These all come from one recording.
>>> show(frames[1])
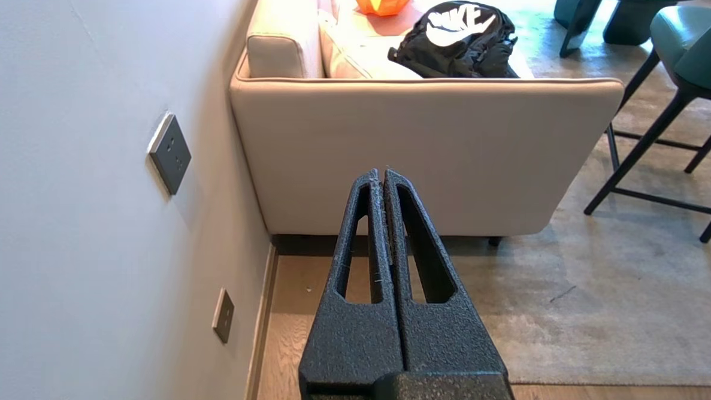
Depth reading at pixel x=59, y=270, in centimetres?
roughly 34.2 centimetres
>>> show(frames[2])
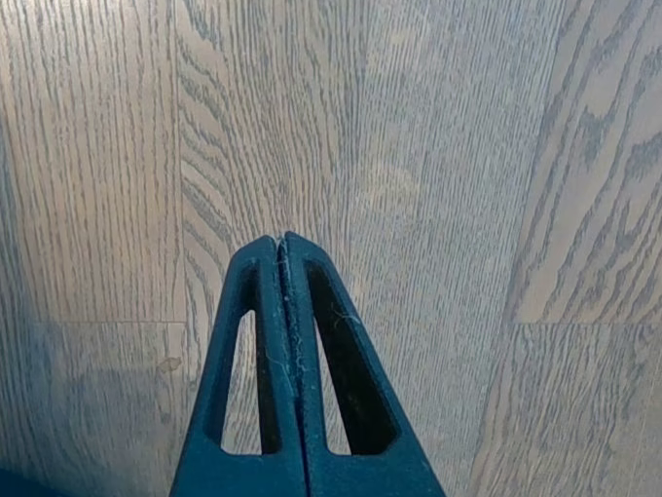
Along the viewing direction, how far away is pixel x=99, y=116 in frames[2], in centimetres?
roughly 42.1 centimetres
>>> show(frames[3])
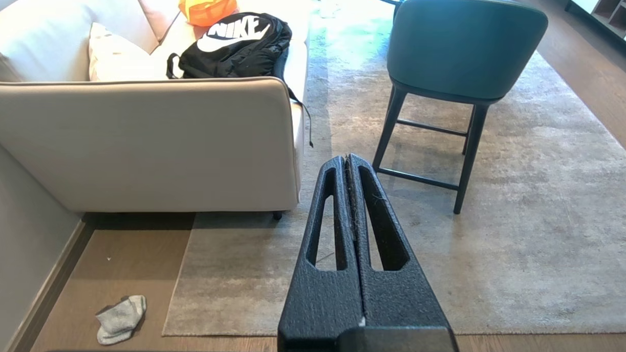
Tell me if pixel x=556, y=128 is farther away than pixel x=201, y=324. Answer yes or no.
yes
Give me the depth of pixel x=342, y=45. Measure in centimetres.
roughly 222.8 centimetres
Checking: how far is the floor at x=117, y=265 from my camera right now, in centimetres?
roughly 121.9 centimetres
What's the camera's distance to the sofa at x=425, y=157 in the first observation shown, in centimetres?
roughly 94.2 centimetres
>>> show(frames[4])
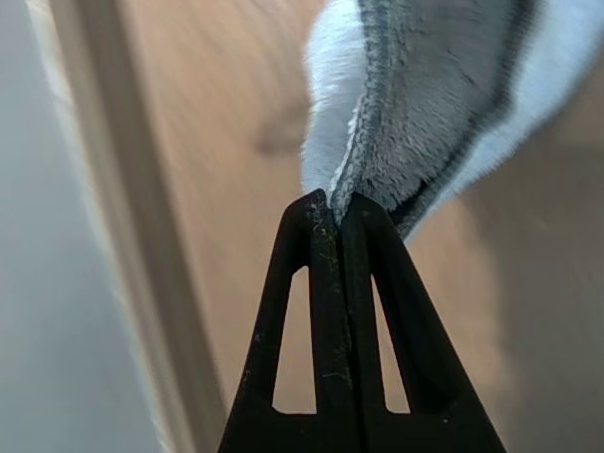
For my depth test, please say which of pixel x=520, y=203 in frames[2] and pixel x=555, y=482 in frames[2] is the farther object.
pixel x=555, y=482 in frames[2]
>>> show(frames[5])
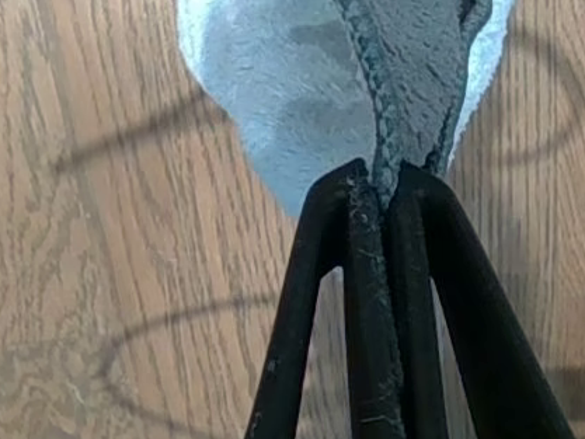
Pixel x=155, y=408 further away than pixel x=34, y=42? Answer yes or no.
yes
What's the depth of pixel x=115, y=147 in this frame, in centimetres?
roughly 48.6 centimetres
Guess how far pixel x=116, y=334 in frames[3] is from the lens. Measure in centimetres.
roughly 104.0 centimetres
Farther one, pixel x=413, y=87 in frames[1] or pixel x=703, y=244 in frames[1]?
pixel x=703, y=244 in frames[1]
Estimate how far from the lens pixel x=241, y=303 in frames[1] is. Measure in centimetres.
roughly 92.3 centimetres
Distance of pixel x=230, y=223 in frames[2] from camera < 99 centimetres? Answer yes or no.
yes
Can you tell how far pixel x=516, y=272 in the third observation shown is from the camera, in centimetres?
roughly 115.2 centimetres
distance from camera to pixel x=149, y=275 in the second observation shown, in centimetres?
roughly 46.6 centimetres
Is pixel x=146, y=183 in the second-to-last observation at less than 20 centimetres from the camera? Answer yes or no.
no
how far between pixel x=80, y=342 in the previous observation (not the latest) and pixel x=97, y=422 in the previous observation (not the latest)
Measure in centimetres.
roughly 6.1 centimetres
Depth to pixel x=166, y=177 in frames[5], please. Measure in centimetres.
roughly 49.2 centimetres
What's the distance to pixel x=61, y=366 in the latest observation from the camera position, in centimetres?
roughly 54.0 centimetres
